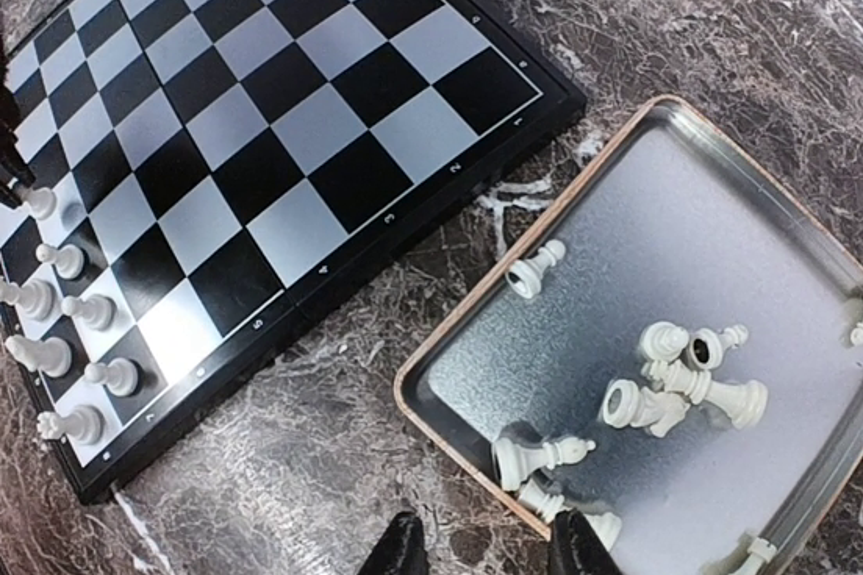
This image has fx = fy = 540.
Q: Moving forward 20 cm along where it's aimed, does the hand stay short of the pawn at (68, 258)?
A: no
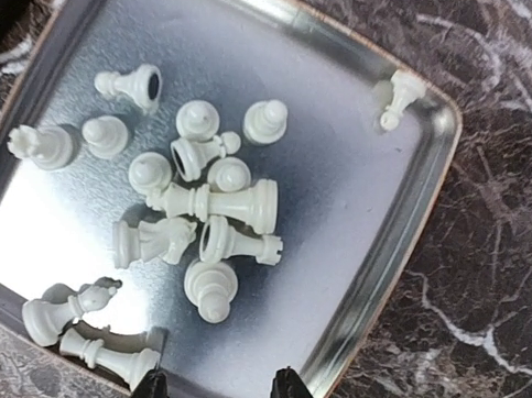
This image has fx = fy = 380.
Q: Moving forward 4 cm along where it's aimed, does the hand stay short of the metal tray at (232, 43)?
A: yes
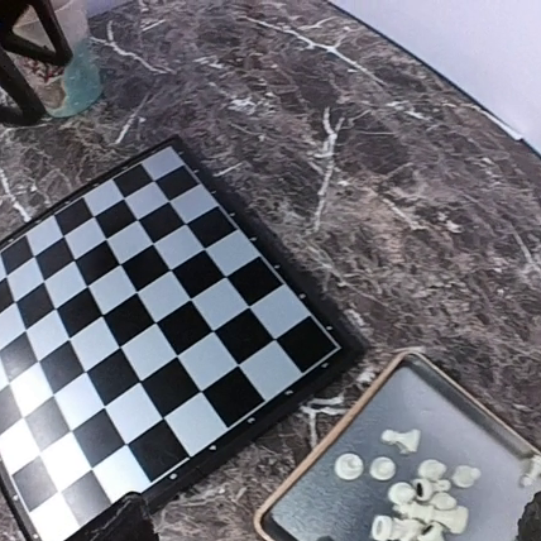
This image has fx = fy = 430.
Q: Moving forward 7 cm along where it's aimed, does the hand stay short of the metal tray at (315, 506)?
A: yes
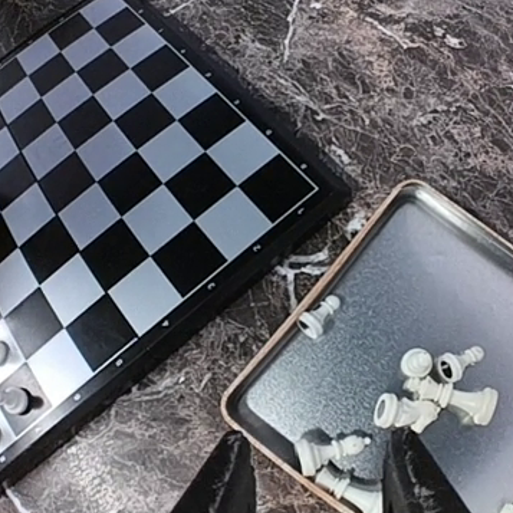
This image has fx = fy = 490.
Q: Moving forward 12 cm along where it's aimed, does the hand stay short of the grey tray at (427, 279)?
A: yes
